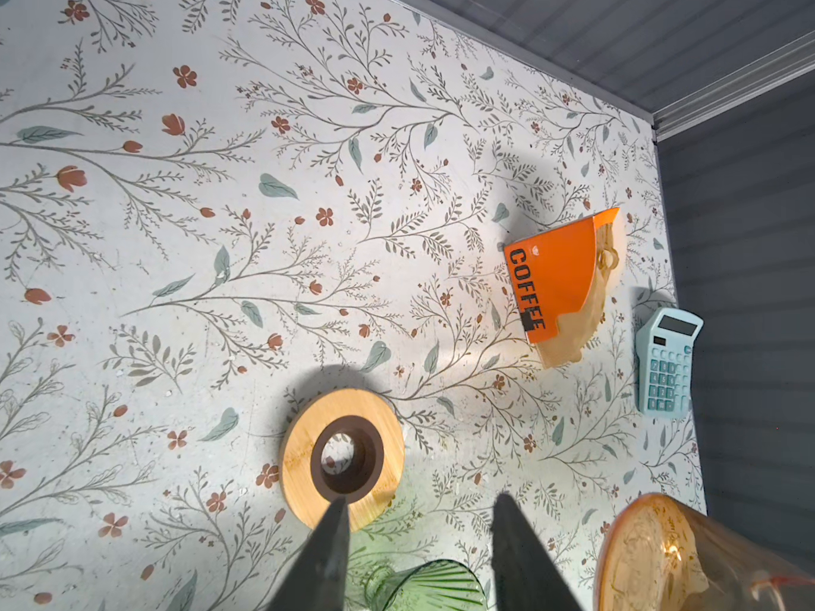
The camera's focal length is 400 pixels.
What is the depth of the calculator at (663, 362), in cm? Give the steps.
Real size ≈ 14.3 cm
Endpoints: (656, 413), (672, 308)
Size in the image = √((672 − 656)² + (413 − 308)²) = 106 px
Depth = focal length × real size / size in the image = 400 × 14.3 / 106 = 54.0 cm
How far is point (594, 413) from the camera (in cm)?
51.3
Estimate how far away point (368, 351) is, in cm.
35.9
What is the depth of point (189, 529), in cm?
27.0
